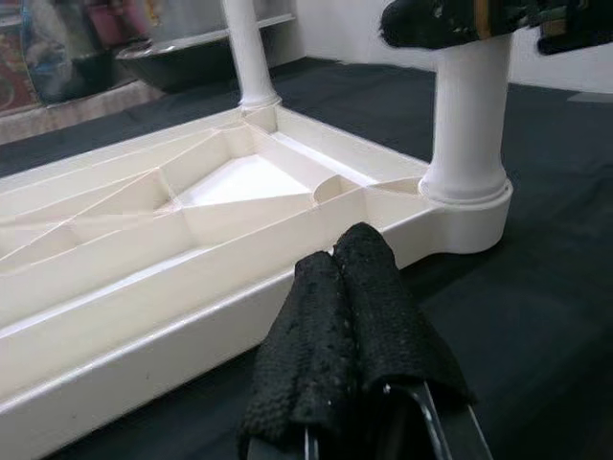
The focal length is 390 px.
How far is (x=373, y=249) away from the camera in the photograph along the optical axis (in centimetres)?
8.6

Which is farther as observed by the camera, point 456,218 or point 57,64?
point 57,64

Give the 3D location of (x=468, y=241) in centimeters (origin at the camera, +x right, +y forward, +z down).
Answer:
(10.3, 25.5, 0.8)

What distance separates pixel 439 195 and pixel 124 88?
3.257 feet

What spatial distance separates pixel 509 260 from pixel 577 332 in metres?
0.063

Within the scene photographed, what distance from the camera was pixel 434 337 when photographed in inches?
2.43

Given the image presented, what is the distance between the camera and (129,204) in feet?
1.152

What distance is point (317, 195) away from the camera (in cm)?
29.1

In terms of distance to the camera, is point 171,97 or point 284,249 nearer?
point 284,249

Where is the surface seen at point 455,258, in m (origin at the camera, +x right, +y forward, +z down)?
(0.097, 0.263, 0.020)

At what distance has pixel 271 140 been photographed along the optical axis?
0.424 meters

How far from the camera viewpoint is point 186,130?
48.4 centimetres

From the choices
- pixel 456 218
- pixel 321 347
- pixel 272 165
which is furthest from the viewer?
pixel 272 165

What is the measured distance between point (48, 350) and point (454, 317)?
0.740ft

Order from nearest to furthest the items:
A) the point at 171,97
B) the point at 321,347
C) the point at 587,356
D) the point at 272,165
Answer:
the point at 321,347 → the point at 587,356 → the point at 272,165 → the point at 171,97

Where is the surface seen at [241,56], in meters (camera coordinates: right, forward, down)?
(-0.087, 0.492, -0.217)

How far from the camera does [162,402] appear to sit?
193mm

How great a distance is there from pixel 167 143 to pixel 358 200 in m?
0.267

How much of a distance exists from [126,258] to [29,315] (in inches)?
2.88

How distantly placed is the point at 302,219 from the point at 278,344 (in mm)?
208

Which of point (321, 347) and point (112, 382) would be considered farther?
point (112, 382)

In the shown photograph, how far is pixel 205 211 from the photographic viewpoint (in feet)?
0.996

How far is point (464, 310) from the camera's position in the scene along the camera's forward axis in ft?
0.735
